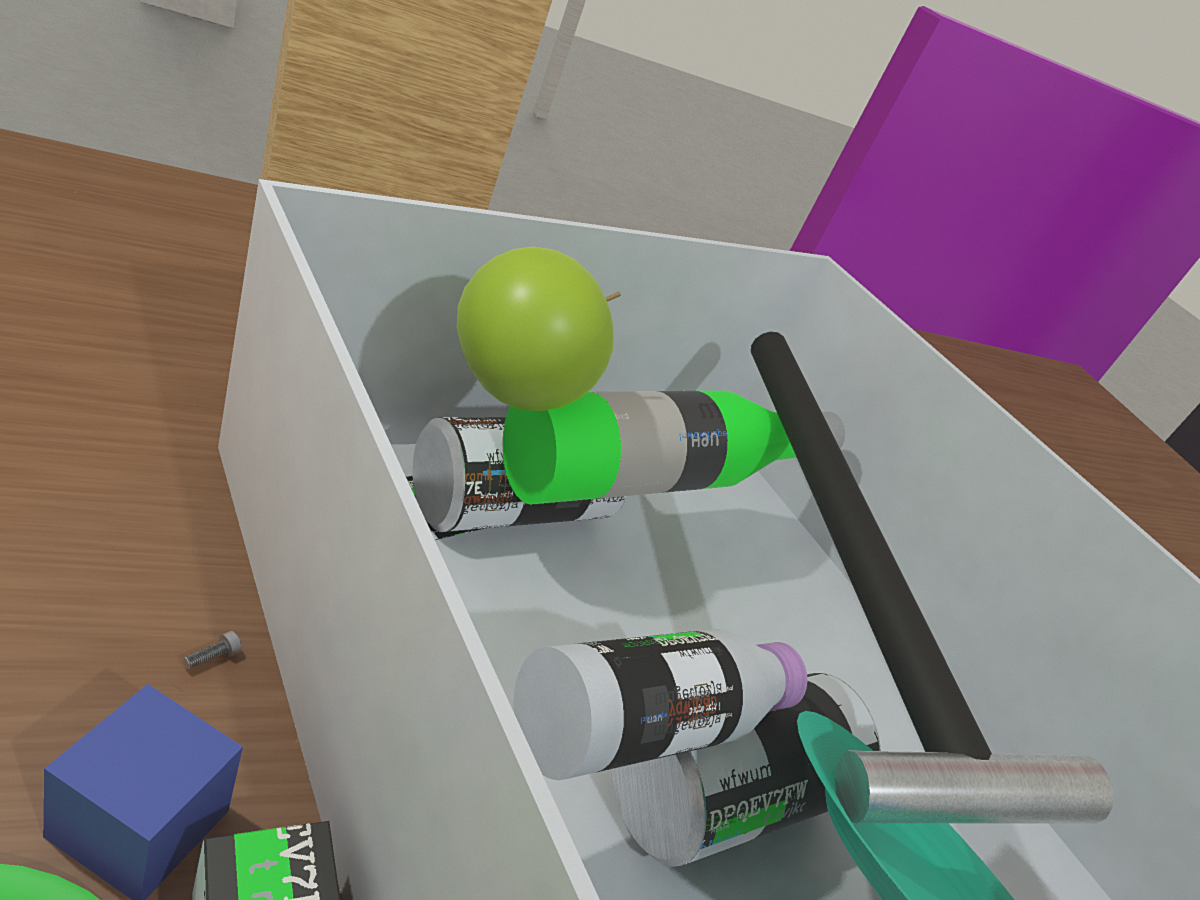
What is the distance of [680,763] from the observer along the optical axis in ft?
1.268

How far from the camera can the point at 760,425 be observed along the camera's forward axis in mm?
541

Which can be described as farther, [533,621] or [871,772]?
[533,621]

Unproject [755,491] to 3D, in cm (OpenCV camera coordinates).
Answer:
(11.9, 3.2, 69.3)

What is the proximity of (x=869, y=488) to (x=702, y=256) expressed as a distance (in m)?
0.198

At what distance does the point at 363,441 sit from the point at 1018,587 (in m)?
0.407

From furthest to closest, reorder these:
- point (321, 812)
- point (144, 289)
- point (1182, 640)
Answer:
point (144, 289) > point (1182, 640) > point (321, 812)

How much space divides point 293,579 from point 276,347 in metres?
0.107

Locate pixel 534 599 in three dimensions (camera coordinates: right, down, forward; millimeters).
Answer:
(-38, 86, 519)

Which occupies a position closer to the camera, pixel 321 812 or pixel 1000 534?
pixel 321 812

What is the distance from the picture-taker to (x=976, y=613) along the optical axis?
1.844 ft

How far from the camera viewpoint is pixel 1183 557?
0.884 metres

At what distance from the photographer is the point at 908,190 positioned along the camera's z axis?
1333mm

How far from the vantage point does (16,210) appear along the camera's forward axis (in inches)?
25.14

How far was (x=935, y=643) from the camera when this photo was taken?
0.410 meters

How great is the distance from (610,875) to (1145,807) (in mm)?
298

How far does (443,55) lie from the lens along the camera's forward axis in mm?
1551

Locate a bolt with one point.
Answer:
(224, 646)
